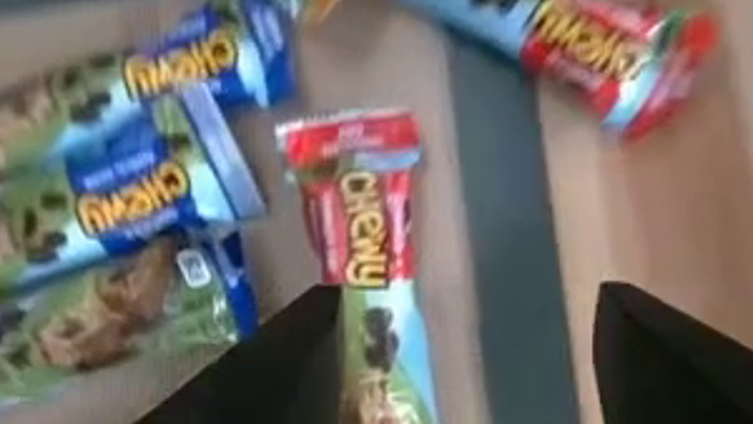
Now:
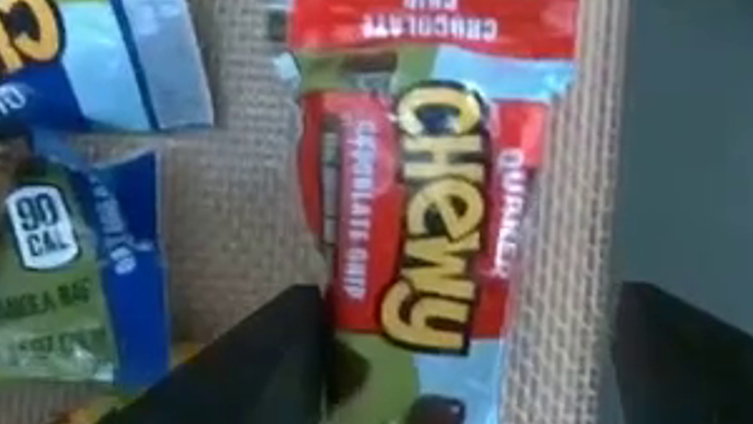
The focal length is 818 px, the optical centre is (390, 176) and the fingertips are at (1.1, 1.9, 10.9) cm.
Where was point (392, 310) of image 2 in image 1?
[350, 273]
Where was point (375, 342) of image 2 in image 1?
[346, 289]
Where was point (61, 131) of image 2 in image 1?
[195, 225]
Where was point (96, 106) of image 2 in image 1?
[208, 211]
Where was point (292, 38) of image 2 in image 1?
[290, 163]
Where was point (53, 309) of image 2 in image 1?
[204, 306]
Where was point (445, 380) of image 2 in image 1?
[380, 300]
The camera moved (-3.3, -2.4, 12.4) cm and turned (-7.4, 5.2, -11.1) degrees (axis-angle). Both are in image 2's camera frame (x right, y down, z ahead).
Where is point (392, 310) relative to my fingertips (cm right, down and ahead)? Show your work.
Same point in image 1: (350, 273)
Lens distortion: small
Without the rotation = (350, 273) rotated by (7.4, -5.2, 11.1) degrees = (268, 151)
Shift in y = 151 - 310 = -159 px
Pixels from centre = 151 - 176 = -25 px
Depth = (focal length × move down - pixels from centre × move ahead) / shift = (818 × (-2.4) - (-25) × 12.4) / (-159) = (-1963.2 - (-310)) / (-159) = -1653.2 / (-159) = 10.4 cm
Right of the camera = (x - centre x) × depth / focal length = (392 - 390) × 10.4 / 818 = 0.0 cm
Down from the camera = (y - centre y) × depth / focal length = (310 - 176) × 10.4 / 818 = 1.7 cm
Offset = (right, down, depth) - fingertips = (0.0, 1.7, 10.4) - (1.1, 1.9, 10.9) = (-1.1, -0.2, -0.5) cm
Would the fingertips close on that exact spot? yes
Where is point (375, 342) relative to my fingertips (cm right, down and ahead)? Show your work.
Same point in image 1: (346, 289)
Lens distortion: small
Without the rotation = (346, 289) rotated by (7.4, -5.2, 11.1) degrees = (261, 166)
Shift in y = 166 - 342 = -176 px
Pixels from centre = 166 - 176 = -10 px
Depth = (focal length × move down - pixels from centre × move ahead) / shift = (818 × (-2.4) - (-10) × 12.4) / (-176) = (-1963.2 - (-124)) / (-176) = -1839.2 / (-176) = 10.5 cm
Right of the camera = (x - centre x) × depth / focal length = (375 - 390) × 10.5 / 818 = -0.2 cm
Down from the camera = (y - centre y) × depth / focal length = (342 - 176) × 10.5 / 818 = 2.1 cm
Offset = (right, down, depth) - fingertips = (-0.2, 2.1, 10.5) - (1.1, 1.9, 10.9) = (-1.3, 0.2, -0.4) cm
Would the fingertips close on that exact spot? yes
